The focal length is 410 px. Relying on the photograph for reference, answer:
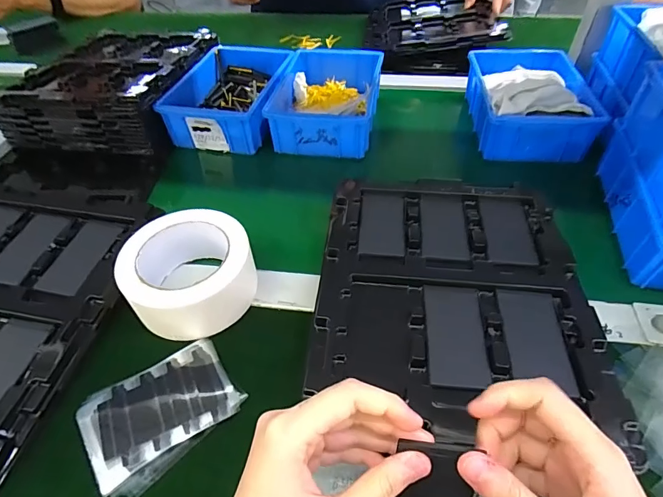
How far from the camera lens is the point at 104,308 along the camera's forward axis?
0.37m

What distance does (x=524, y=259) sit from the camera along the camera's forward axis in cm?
37.1

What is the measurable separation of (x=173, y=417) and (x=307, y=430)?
162 millimetres

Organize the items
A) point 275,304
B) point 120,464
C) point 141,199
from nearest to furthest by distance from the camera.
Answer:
point 120,464 < point 275,304 < point 141,199

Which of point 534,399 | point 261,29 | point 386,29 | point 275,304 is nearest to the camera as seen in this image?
point 534,399

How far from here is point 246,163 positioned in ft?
1.89

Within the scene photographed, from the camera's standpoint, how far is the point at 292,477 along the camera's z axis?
0.615 feet

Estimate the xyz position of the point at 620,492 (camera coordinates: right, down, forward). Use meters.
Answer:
(0.127, 0.107, 0.179)

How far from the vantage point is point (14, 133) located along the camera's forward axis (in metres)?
0.58

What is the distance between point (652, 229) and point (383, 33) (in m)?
0.59

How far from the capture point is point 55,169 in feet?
1.82

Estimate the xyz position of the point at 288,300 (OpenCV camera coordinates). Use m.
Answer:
(-0.041, 0.049, 0.384)

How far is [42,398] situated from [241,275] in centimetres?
18.0

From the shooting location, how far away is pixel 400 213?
0.42 metres

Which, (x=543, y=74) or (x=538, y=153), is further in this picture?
(x=543, y=74)

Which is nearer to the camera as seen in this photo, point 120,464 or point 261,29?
point 120,464

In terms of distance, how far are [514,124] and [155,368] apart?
18.46 inches

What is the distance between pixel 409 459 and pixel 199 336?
0.22 m

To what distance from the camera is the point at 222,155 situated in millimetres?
576

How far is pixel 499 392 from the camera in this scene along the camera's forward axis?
213 millimetres

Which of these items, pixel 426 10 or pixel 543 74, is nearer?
pixel 543 74

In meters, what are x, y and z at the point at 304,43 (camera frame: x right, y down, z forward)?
(-0.056, -0.424, 0.839)

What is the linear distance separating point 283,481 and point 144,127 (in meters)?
0.49
